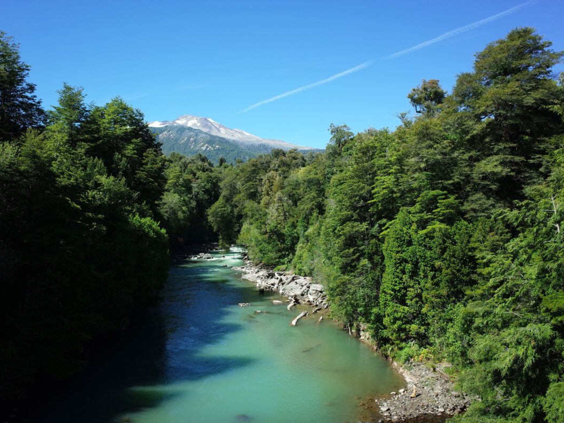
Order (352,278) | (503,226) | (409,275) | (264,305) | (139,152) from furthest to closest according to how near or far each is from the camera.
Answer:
(139,152) → (264,305) → (352,278) → (409,275) → (503,226)

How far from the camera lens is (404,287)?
2352 cm

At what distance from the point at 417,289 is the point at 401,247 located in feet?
9.22

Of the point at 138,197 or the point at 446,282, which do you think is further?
the point at 138,197

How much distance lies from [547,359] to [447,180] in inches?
553

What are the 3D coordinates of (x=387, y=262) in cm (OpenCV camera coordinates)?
(717, 348, 2452)

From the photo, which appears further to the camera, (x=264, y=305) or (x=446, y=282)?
(x=264, y=305)

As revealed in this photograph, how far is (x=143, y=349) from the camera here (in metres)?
27.0

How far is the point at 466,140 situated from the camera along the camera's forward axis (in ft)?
88.0

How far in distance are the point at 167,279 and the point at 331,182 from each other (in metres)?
27.1

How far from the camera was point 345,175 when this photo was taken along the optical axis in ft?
109

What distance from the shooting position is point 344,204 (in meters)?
30.5

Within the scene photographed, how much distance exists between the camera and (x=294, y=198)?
2302 inches

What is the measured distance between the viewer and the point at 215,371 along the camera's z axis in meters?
23.4

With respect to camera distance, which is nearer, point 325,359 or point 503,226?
point 503,226

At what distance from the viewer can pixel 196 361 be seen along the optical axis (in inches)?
982

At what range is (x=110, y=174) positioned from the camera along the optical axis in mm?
39831

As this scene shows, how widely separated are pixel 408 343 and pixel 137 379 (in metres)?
17.2

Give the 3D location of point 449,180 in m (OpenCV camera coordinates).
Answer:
(11.05, -2.03, 23.56)

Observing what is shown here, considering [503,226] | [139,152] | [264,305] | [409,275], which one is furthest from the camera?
[139,152]

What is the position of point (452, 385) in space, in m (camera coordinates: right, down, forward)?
(9.18, 9.36, 19.26)

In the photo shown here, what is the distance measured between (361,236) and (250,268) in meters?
31.9

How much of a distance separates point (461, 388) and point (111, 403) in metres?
17.5
